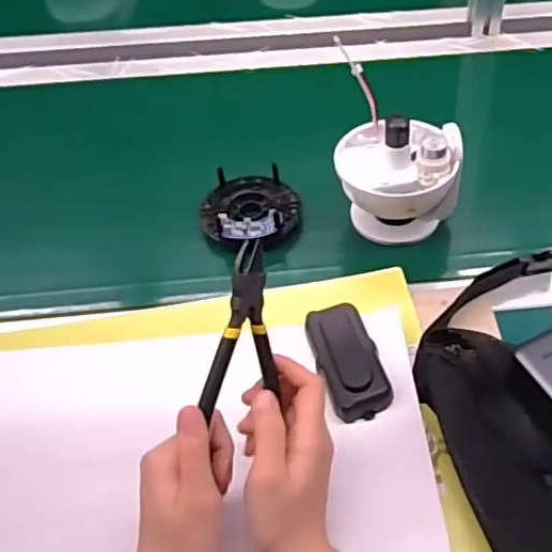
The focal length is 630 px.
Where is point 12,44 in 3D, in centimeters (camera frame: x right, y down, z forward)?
(-38.1, -33.6, 102.4)

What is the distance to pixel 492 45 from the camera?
0.88 metres

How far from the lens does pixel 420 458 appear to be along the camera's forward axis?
470 millimetres

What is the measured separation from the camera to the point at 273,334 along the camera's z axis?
1.807ft

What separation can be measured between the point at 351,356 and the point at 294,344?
0.06 meters

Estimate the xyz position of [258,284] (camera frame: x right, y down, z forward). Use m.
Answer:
(-0.009, 0.006, 0.400)

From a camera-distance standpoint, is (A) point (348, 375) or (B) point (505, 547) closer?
(B) point (505, 547)

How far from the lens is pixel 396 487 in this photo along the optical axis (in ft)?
1.51

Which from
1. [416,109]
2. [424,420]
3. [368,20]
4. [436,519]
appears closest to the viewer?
[436,519]

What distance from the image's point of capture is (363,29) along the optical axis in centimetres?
90.6

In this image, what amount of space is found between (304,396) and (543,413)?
0.22 meters

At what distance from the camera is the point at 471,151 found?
102.8 centimetres

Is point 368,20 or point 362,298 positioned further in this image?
point 368,20

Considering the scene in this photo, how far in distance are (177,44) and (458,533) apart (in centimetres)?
76.7

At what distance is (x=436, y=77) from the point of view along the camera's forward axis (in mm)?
970

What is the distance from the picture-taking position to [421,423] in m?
0.49

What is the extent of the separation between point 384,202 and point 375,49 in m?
0.40

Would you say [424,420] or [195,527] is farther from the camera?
[424,420]

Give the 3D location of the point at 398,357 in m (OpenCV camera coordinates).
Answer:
(0.105, 0.069, 0.522)

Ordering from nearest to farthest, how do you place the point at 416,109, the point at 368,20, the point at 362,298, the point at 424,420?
the point at 424,420, the point at 362,298, the point at 368,20, the point at 416,109

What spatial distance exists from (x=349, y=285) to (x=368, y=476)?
7.31 inches

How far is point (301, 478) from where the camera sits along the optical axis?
383 millimetres

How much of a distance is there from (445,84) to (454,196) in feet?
1.37
